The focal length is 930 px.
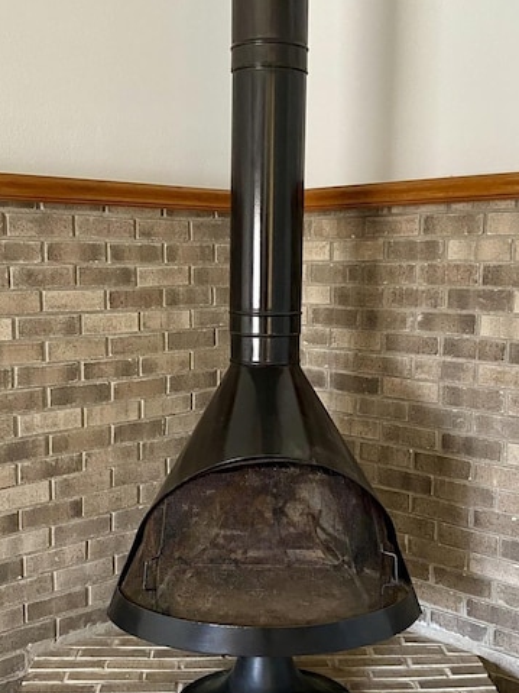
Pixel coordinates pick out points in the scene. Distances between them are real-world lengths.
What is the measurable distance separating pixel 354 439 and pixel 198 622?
3.32ft

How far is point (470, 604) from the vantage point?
238 cm

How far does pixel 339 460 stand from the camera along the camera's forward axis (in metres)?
1.93

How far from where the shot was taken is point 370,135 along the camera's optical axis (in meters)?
2.59

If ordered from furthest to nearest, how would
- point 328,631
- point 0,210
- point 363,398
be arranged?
point 363,398, point 0,210, point 328,631

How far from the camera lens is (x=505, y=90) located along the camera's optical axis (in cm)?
230

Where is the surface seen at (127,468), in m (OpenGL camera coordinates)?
(-0.36, -0.34, -2.55)

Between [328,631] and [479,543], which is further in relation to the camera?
[479,543]

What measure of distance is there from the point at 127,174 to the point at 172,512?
968 millimetres

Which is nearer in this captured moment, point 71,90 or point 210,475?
point 210,475

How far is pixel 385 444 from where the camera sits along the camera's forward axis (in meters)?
2.59

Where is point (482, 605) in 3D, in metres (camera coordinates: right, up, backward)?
(0.58, -0.67, -2.36)

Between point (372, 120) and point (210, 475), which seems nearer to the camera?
point (210, 475)

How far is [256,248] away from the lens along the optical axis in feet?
6.75

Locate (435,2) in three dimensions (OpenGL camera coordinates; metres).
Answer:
(0.45, 0.87, -2.44)

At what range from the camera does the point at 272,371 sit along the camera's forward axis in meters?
2.04

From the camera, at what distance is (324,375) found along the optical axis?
274 centimetres

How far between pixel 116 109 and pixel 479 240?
995mm

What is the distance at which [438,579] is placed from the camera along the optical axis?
246cm

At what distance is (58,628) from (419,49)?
1778mm

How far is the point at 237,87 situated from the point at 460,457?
1.08 m

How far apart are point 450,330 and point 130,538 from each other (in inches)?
41.2

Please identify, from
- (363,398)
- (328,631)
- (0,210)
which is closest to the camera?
(328,631)
